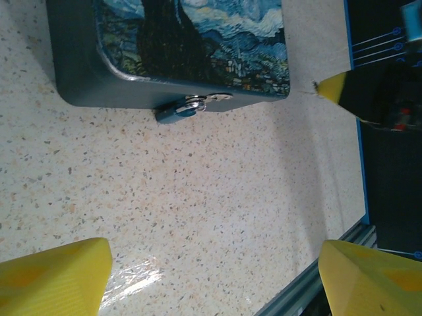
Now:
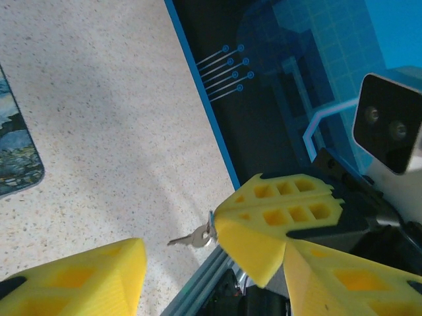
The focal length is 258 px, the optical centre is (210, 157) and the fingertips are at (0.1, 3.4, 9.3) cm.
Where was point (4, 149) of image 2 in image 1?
[274, 56]
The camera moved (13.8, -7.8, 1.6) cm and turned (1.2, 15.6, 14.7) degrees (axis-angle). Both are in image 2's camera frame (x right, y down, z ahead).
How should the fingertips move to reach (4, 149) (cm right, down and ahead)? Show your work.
In image 1: (274, 56)
Lens distortion: small
Corrected for the turn = (274, 56) rotated by (-1.2, -15.6, -14.7) degrees = (177, 60)
Parallax in x = 177 - 4 = 173 px
Pixels from centre = 177 - 210 = -33 px
Depth = (focal length · move right - pixels from centre · move ahead) / parallax = (258 · 13.8 - (-33) · 1.6) / 173 = (3560.4 - (-52.8)) / 173 = 3613.2 / 173 = 20.9 cm
Right of the camera ≈ -17.0 cm
Down from the camera ≈ -0.7 cm
Offset = (right, down, depth) - fingertips = (-17.0, -0.7, 20.9) - (0.1, 3.4, 9.3) = (-17.1, -4.1, 11.6) cm
Between the fingers? no
